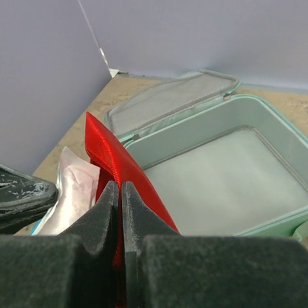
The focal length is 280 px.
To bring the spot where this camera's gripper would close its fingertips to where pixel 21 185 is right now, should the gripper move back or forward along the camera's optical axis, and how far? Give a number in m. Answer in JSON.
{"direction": "forward", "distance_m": 0.021}

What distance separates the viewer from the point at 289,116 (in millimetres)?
533

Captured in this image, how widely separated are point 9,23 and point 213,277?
64.1 centimetres

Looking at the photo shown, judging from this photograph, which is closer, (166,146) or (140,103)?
(166,146)

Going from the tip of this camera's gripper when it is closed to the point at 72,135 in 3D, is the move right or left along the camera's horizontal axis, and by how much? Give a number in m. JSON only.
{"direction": "left", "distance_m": 0.182}

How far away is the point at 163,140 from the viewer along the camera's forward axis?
49.3cm

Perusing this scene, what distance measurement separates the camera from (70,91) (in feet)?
2.310

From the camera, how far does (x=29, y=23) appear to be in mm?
566

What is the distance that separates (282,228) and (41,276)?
13.96 inches

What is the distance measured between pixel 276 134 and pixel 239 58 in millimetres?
225

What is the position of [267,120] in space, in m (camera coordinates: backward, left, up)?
(-0.467, -0.179, 0.054)

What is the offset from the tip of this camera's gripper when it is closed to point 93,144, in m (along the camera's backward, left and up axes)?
(-0.053, 0.026, 0.024)

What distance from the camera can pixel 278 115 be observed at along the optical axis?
0.435 metres

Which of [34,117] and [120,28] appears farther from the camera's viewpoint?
[120,28]

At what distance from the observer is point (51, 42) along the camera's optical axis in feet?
2.053

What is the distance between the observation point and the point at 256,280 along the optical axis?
0.107ft

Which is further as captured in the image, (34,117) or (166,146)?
(34,117)

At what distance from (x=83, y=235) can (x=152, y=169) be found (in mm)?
445

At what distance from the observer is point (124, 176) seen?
0.154 metres

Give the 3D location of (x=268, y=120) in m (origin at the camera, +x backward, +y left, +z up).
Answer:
(-0.463, -0.179, 0.053)

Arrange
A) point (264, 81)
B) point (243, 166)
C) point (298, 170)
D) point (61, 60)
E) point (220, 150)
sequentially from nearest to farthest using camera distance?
point (298, 170) < point (243, 166) < point (220, 150) < point (264, 81) < point (61, 60)

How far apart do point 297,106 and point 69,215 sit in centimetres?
51.0

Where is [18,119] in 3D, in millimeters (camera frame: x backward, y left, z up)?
(-591, 301, 77)

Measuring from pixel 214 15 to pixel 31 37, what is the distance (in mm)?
382

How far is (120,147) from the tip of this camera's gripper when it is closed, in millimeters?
43

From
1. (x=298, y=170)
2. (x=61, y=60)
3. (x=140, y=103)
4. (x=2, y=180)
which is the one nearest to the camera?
(x=2, y=180)

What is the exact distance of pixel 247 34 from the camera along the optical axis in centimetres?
55.9
